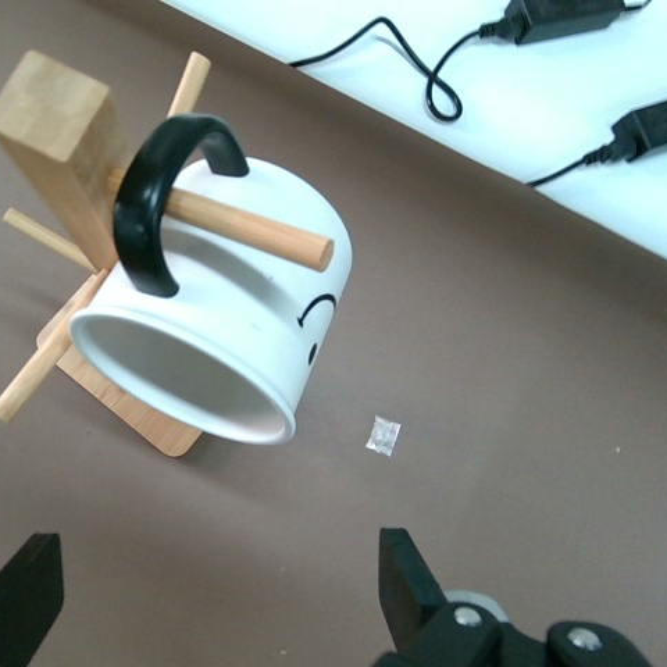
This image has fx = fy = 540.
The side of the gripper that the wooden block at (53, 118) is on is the left.
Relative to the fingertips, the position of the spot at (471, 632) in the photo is lower.
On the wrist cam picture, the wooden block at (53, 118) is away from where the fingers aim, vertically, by 12.4 cm up.
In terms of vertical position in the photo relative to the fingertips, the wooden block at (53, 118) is further up.
